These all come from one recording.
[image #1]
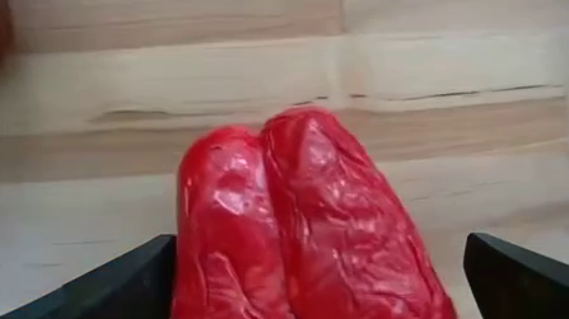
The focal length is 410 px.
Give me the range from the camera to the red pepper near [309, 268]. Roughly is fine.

86 mm

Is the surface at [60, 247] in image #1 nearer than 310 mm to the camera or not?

Yes

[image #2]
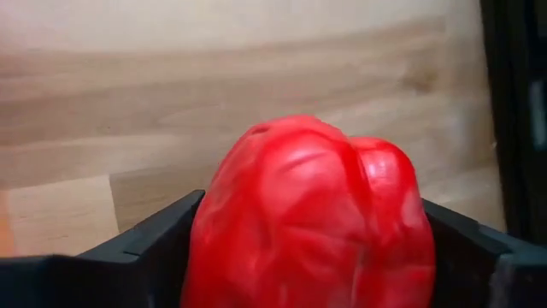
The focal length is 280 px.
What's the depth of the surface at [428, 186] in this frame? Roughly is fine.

154 mm

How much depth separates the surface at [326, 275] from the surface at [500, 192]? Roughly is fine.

103 mm

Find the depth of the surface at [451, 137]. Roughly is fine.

156 mm

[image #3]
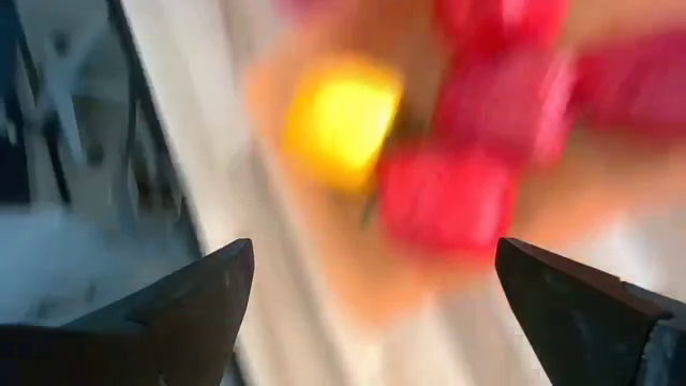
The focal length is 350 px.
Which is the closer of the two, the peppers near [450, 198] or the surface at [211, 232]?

The peppers near [450, 198]

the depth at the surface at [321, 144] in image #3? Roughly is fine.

218 mm

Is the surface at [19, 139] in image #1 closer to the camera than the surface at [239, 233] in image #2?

No

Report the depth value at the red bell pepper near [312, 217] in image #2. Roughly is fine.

63 mm

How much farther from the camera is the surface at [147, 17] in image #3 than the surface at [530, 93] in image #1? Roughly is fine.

241 mm

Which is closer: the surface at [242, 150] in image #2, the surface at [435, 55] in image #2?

The surface at [242, 150] in image #2

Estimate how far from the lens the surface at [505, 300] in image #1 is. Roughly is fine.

87 mm

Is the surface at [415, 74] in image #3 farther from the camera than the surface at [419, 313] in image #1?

Yes

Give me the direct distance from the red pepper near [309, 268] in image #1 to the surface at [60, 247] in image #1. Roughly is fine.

98 mm

